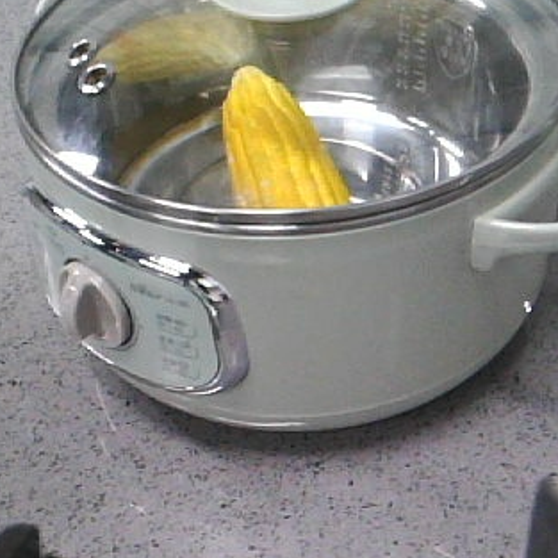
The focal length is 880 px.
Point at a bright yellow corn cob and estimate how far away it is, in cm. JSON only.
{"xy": [282, 166], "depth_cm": 40.3}
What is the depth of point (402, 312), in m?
0.34
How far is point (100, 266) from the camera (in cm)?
34.6
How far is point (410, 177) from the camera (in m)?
0.45
